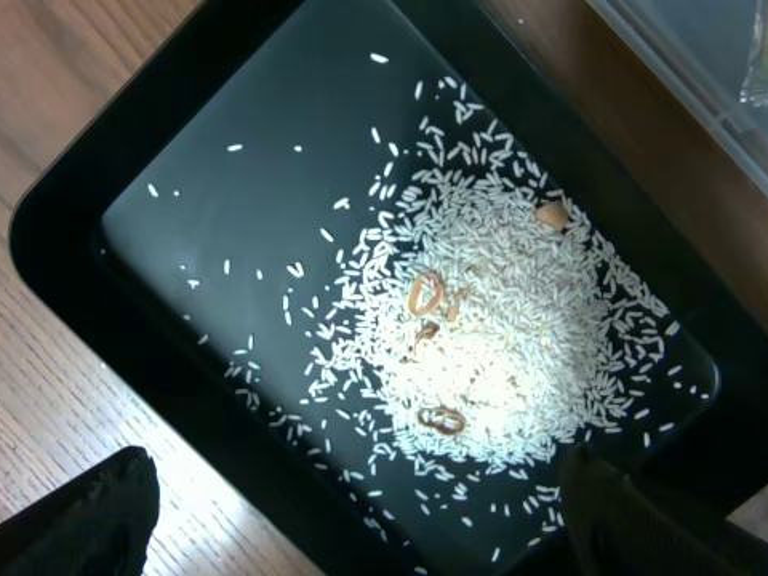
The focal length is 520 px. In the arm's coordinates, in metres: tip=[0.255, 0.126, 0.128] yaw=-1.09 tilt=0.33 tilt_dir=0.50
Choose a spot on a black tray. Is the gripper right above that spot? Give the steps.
Black tray: at (743, 440)
Where the gripper would land: (354, 327)
Offset right in the picture ~ 0.161 m
Offset up in the picture ~ -0.042 m
Picture right, in the arm's axes = (cos(yaw), sin(yaw)) = (cos(-1.09), sin(-1.09)) = (0.462, -0.887)
Picture up, in the arm's axes = (-sin(yaw), cos(yaw)) = (0.887, 0.462)
Move = offset right * picture right + offset up * picture up = 0.161 * (0.462, -0.887) + (-0.042) * (0.887, 0.462) = (0.037, -0.162) m
Target = tip + move = (0.255, 0.126) + (0.037, -0.162) = (0.292, -0.036) m
Length of the move = sqrt(0.037**2 + (-0.162)**2) = 0.166 m
Lined up (within 0.02 m)? 0.166 >= 0.02, so no
